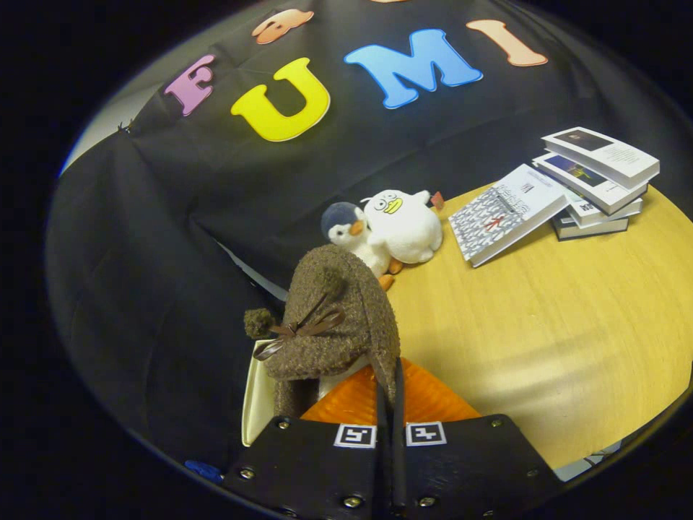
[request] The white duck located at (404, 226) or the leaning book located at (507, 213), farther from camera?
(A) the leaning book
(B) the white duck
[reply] (B) the white duck
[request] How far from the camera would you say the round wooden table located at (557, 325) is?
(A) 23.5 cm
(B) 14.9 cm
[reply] (A) 23.5 cm
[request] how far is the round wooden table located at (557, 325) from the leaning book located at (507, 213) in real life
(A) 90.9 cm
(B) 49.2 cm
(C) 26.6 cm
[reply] (C) 26.6 cm
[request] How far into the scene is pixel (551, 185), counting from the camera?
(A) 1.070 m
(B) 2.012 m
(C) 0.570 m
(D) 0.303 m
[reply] (D) 0.303 m
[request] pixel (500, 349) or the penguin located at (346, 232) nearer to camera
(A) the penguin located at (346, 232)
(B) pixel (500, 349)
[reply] (B) pixel (500, 349)
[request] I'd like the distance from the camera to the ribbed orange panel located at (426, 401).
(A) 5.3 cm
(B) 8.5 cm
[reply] (B) 8.5 cm
